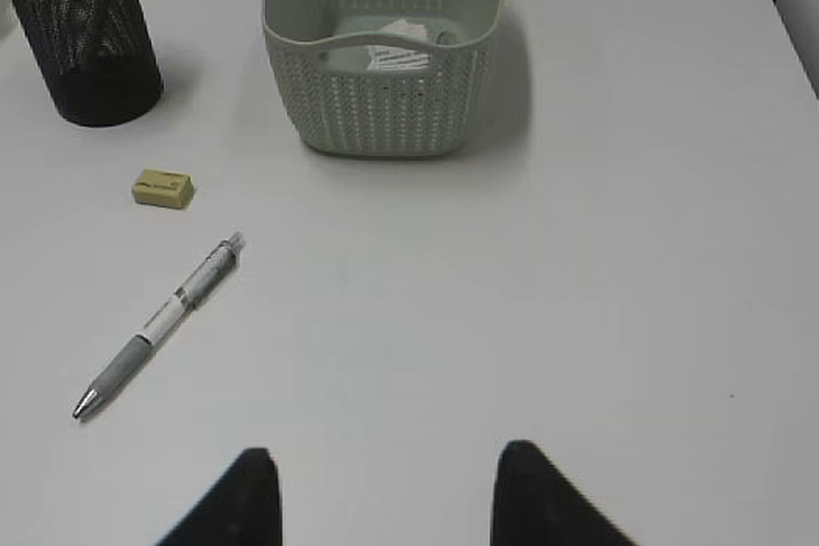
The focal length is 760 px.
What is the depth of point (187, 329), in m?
0.431
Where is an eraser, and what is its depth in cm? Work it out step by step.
Location: (155, 187)
Edge pixels: (135, 184), (192, 193)
Span in pixels = sqrt((192 - 135)^2 + (193 - 184)^2) = 58 px
Physical span: about 3.6 cm
Depth = focal length * physical span / span in pixels = 760 * 3.6 / 58 = 47.2 cm
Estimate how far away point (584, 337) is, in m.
0.423
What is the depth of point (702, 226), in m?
0.474
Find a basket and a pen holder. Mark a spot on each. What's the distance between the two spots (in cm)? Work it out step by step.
Basket: pixel (356, 100), depth: about 47.6 cm
Pen holder: pixel (92, 50), depth: about 50.5 cm
Gap across the image: about 17.9 cm
Depth gap = 50.5 - 47.6 = 2.9 cm
Straight-line distance = sqrt(gap across the image^2 + depth gap^2) = sqrt(17.9^2 + 2.9^2) = 18.1 cm
